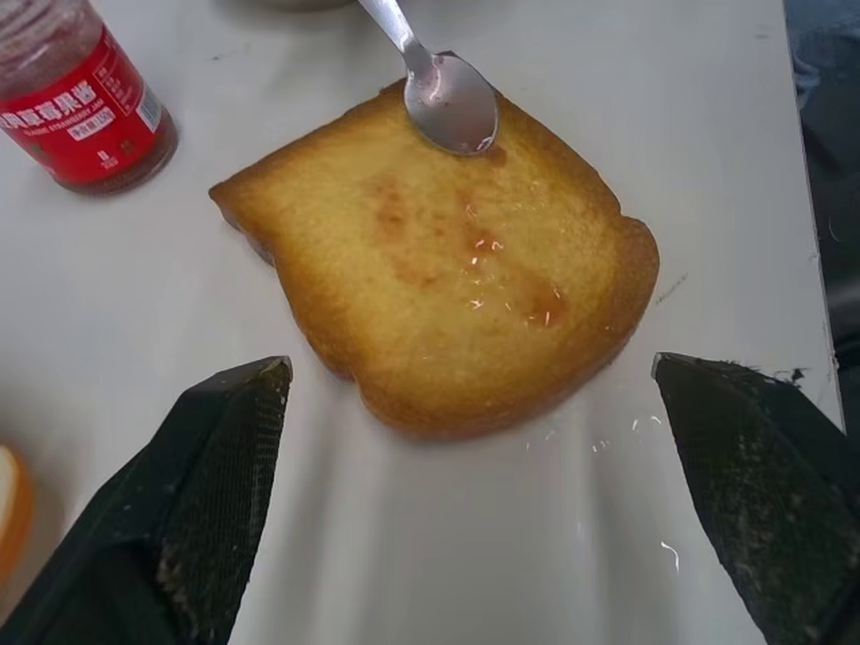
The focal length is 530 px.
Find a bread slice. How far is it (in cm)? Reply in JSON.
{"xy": [464, 285], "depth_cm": 15.4}
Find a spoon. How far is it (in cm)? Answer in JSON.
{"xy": [452, 108], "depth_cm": 18.5}
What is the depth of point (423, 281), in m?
0.157
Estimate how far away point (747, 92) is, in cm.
20.2
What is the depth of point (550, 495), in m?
0.142
